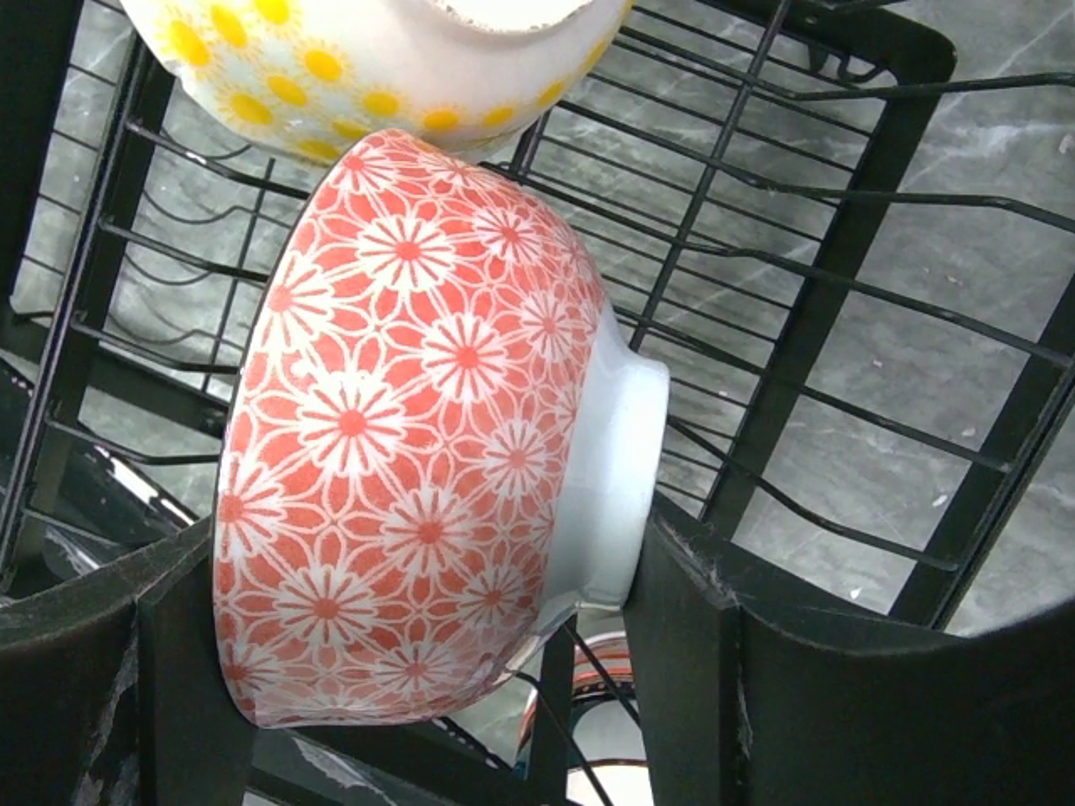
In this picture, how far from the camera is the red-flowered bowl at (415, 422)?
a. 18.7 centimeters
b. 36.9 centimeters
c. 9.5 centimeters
c. 9.5 centimeters
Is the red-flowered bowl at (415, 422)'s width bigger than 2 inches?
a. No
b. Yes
b. Yes
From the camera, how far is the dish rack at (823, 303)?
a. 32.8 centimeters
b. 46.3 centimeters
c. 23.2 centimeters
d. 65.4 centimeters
a. 32.8 centimeters
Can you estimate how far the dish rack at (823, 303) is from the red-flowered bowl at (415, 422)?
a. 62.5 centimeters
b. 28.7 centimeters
b. 28.7 centimeters
